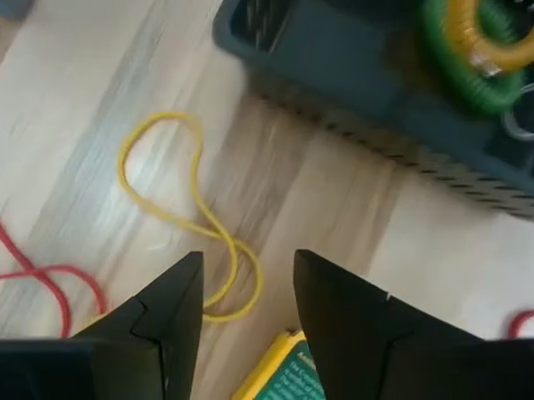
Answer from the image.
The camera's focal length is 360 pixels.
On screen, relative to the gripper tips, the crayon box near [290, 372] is lower.
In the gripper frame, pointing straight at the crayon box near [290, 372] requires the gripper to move down.
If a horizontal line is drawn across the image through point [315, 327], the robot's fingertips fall above it.
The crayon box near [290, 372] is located 5 centimetres from the end effector's fingertips.
